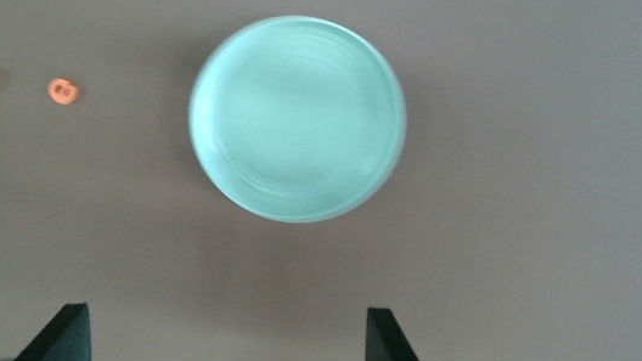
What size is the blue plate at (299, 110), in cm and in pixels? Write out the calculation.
True size ≈ 20.0 cm
Edge pixels: (190, 119), (405, 119)
Apparent size = 405 - 190 = 215 px
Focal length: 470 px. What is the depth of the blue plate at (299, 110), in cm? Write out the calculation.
Distance = focal length × true size / apparent size = 470 × 20.0 / 215 = 43.7 cm
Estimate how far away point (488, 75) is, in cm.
44.1
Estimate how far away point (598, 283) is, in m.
0.497
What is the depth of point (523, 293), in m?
0.506
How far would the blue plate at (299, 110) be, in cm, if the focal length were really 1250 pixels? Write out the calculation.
Distance = focal length × true size / apparent size = 1250 × 20.0 / 215 = 116.3 cm
